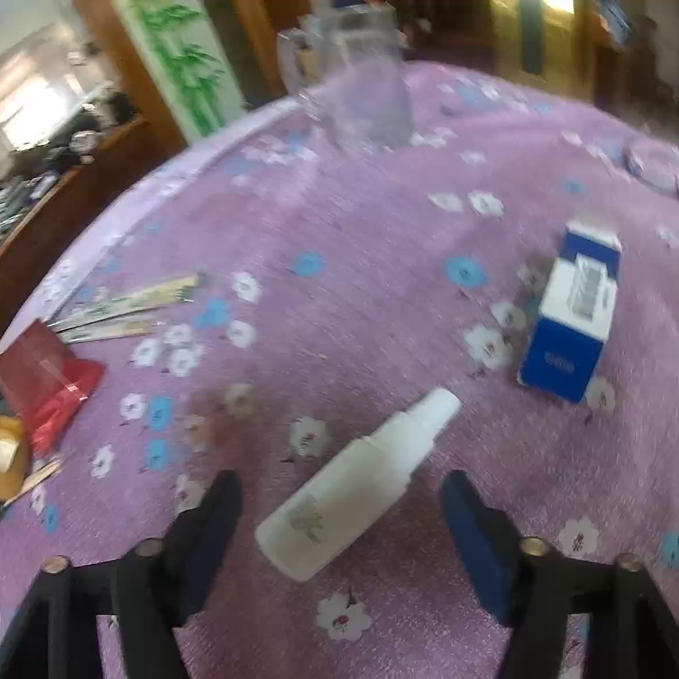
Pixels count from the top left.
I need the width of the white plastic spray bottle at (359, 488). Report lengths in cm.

3.0 cm

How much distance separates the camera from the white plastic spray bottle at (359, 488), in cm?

12.9 cm

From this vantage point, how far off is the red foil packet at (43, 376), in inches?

8.3 in

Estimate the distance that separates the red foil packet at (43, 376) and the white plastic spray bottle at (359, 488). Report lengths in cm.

26.8 cm

